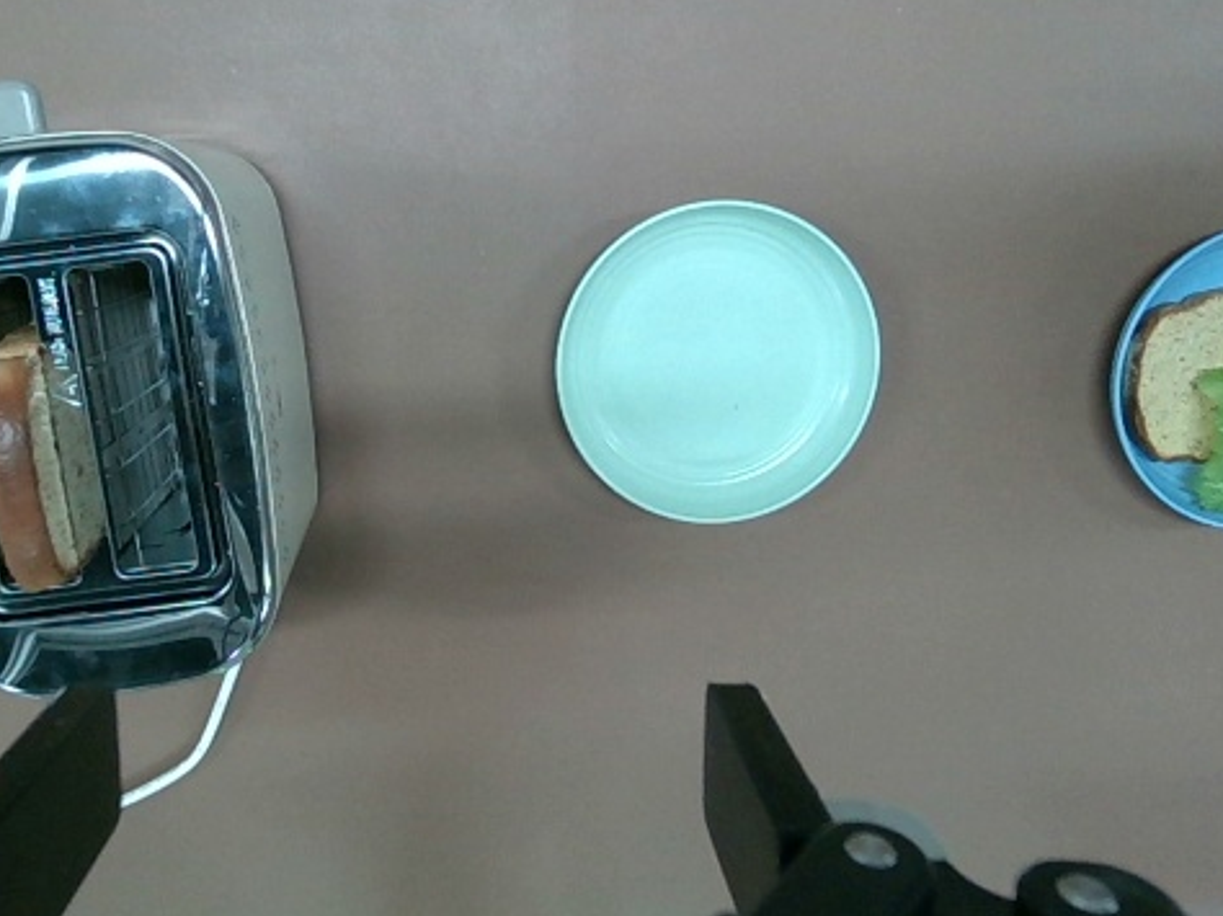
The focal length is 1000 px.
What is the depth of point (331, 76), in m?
0.591
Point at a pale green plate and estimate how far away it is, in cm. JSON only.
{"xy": [718, 349], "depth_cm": 62.1}
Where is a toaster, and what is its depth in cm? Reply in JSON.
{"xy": [127, 251], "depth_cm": 42.0}
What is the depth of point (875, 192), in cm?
61.5
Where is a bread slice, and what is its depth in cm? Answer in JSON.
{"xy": [1188, 336], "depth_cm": 62.1}
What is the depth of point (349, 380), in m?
0.618
